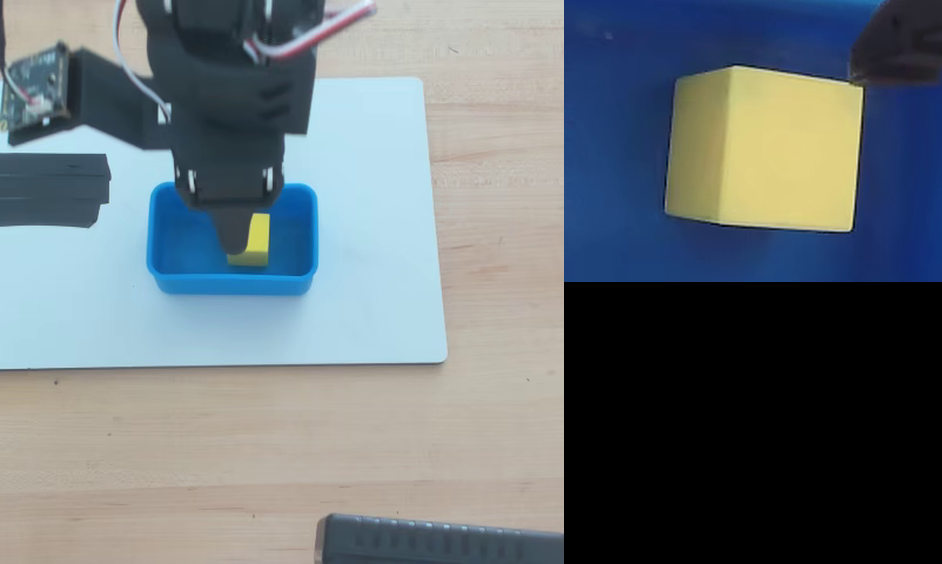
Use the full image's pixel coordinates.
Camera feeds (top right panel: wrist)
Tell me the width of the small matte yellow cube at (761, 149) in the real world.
I'd put it at 3.3 cm.

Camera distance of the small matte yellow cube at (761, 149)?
It's roughly 23.2 cm from the lens.

